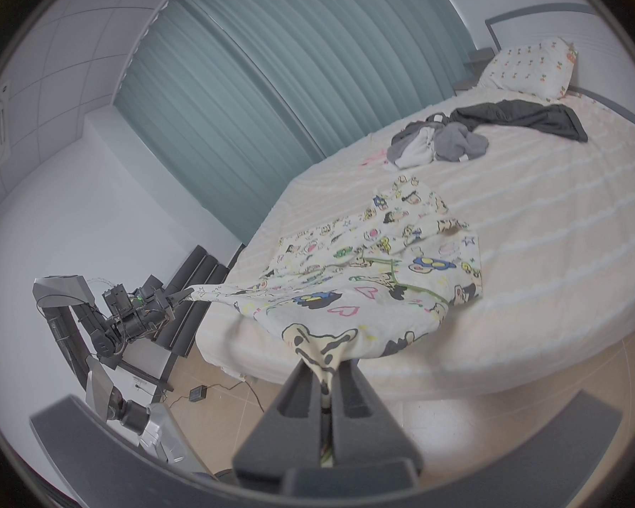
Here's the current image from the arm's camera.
1. distance camera point (476, 181)
Use cm.
31.7
2. At what distance from the camera does point (302, 147) appear in cm?
154.3
3. Work out which of point (385, 132) and point (317, 170) is closer to the camera.
point (385, 132)
4. Which has the lower depth value, point (410, 183) or point (252, 97)?
point (410, 183)
5. how far away is point (340, 187) from the camera in this shot
Use cm.
75.6
6. distance point (340, 187) and point (302, 147)
Use cm.
107.6
